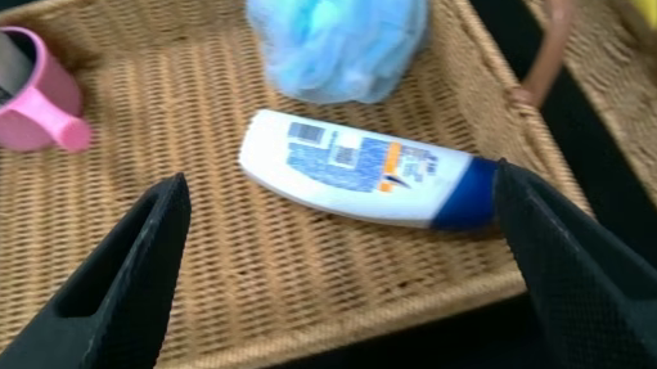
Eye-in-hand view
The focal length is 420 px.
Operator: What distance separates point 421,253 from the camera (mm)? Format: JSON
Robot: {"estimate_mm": 279}
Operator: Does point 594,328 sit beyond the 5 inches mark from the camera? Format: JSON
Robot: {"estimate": false}
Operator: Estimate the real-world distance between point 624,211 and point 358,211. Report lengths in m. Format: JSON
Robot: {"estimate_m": 0.178}
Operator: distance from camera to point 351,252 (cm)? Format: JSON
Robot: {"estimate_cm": 28.3}
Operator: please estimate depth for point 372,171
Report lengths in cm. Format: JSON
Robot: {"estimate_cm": 26.0}
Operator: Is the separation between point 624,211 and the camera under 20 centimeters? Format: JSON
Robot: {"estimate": false}
